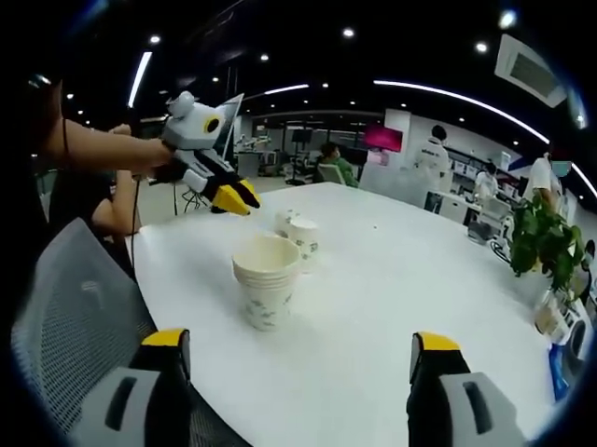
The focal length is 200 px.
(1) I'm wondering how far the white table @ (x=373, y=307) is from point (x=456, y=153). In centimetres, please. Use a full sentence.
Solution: From point (x=456, y=153) to the white table @ (x=373, y=307) it is 507.4 cm.
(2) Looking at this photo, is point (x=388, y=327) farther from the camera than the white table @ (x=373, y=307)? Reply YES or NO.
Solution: NO.
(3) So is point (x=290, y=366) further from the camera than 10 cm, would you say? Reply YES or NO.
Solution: YES.
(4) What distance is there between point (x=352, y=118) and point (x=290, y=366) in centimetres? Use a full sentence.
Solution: The actual distance between point (x=352, y=118) and point (x=290, y=366) is close to 555.2 cm.
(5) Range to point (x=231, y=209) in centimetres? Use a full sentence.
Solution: The distance between the lens and point (x=231, y=209) is 24.0 cm.
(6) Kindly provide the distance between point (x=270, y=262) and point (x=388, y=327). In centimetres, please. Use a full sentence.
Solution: Measured point to point, point (x=270, y=262) and point (x=388, y=327) are 19.4 cm apart.
